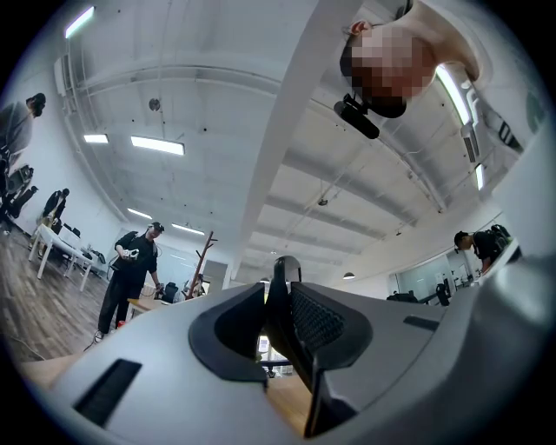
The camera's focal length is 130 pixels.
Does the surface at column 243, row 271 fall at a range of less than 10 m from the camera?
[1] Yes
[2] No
1
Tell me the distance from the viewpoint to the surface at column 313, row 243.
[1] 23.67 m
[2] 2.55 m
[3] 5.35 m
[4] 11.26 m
3
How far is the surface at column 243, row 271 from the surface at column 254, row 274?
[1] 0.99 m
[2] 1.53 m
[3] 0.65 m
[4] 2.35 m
3
